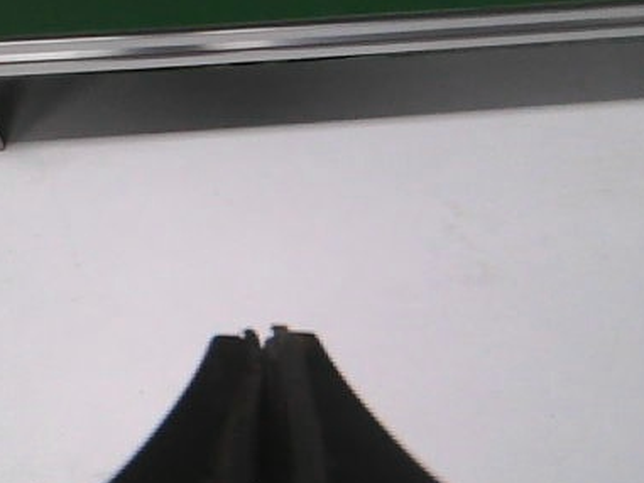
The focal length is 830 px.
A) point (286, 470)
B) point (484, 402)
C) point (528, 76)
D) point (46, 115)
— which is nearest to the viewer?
point (286, 470)

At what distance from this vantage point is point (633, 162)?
369 mm

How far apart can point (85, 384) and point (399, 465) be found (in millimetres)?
242

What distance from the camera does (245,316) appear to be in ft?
1.053

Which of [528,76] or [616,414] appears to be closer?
[616,414]

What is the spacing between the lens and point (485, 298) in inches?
13.20

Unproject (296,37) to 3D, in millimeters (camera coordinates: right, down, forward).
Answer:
(-9, -75, 301)

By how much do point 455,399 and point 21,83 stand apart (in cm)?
22.1

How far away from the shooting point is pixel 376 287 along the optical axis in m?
0.332

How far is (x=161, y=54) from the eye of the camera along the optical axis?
0.296m

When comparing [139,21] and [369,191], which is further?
[369,191]

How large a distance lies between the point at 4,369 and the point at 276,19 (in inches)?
6.38

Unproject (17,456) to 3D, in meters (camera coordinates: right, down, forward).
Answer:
(-0.107, 0.076, 0.290)

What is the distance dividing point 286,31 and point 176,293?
0.109 meters

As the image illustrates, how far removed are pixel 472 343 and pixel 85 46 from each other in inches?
7.19

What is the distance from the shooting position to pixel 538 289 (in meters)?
0.339

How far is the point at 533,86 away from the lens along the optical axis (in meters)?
0.380

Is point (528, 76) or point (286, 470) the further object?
point (528, 76)

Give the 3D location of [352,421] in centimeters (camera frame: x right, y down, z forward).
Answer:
(0.3, 1.9, 9.1)

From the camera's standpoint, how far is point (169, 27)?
0.944 feet

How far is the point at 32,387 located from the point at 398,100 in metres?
0.194

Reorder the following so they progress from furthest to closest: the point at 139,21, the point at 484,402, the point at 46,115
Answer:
the point at 46,115
the point at 484,402
the point at 139,21

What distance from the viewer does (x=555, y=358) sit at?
328 mm
